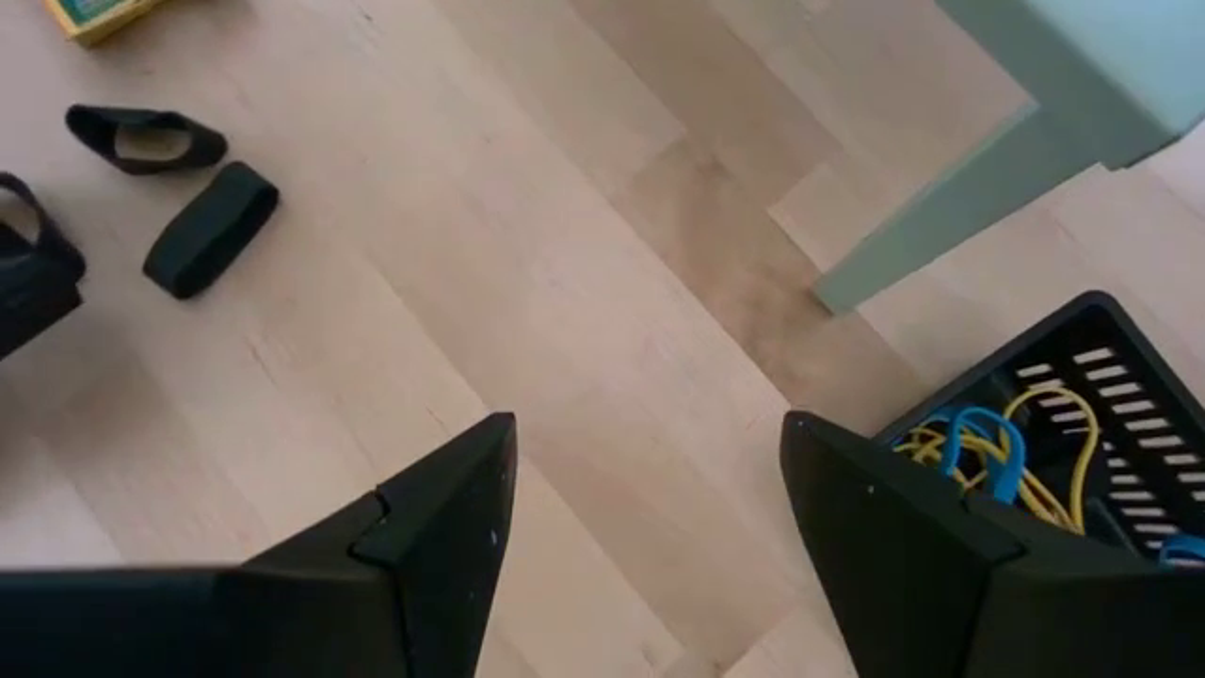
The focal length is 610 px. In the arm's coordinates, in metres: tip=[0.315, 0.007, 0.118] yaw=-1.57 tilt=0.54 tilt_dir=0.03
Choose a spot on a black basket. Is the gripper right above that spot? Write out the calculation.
Black basket: pixel (1085, 351)
Spot straight below the gripper: (633, 446)
Offset right in the picture ≈ 0.155 m
Offset up in the picture ≈ 0.032 m
Picture right, in the arm's axes = (cos(yaw), sin(yaw)) = (cos(-1.57), sin(-1.57)) = (0.001, -1.000)
Picture up, in the arm's axes = (-sin(yaw), cos(yaw)) = (1.000, 0.001)
Move = offset right × picture right + offset up × picture up = 0.155 × (0.001, -1.000) + 0.032 × (1.000, 0.001) = (0.032, -0.155) m
New position = tip + move = (0.315, 0.007) + (0.032, -0.155) = (0.347, -0.148) m
Length of the move = √(0.032² + (-0.155)²) = 0.158 m
Lined up (within 0.02 m)? 0.158 ≥ 0.02, so no
